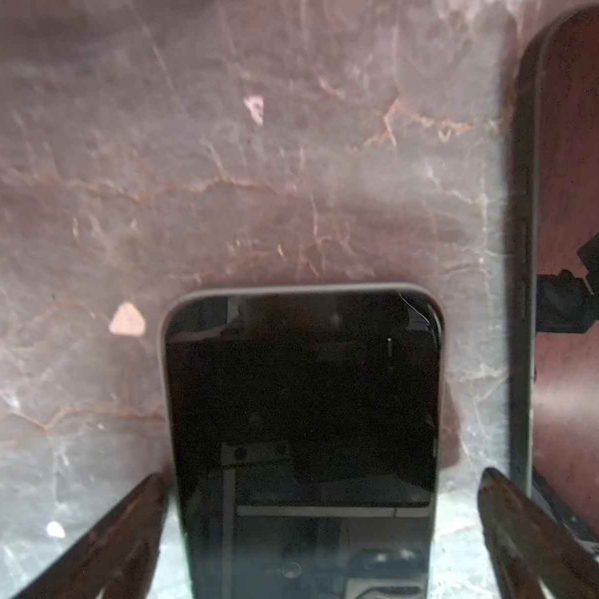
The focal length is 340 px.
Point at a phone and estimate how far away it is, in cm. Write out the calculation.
Pixel: (301, 373)
Edge pixels: (172, 441), (438, 441)
Size in the image = 438 - 172 = 266 px
True size ≈ 7.2 cm
Distance from the camera = focal length × true size / size in the image = 340 × 7.2 / 266 = 9.2 cm
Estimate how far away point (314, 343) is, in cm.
8.7
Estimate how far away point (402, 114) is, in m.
0.084
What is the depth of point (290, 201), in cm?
8.6
